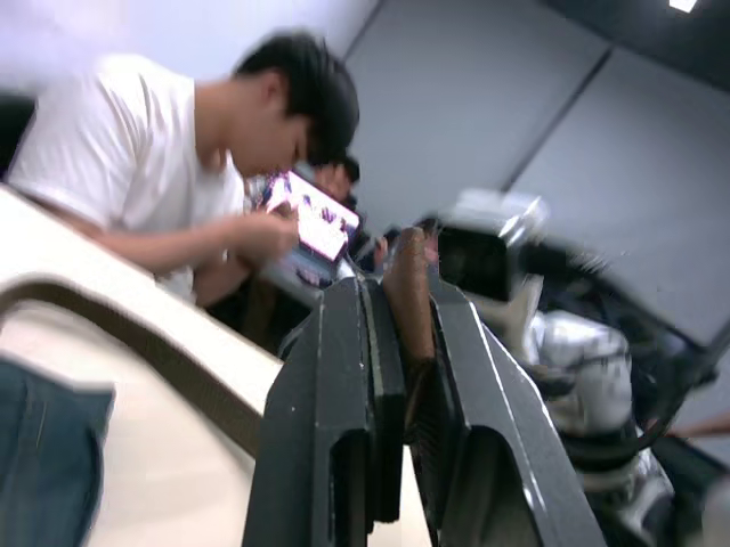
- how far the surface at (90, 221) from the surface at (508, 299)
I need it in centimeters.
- Somewhere around 62.6 cm.
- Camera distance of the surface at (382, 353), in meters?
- Looks like 0.066 m.
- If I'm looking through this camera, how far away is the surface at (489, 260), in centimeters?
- Close to 22.6 cm.
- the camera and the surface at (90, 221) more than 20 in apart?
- yes
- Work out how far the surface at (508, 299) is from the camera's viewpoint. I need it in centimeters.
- The camera is 23.5 cm from the surface at (508, 299).
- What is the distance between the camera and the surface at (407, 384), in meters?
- Somewhere near 0.068 m.
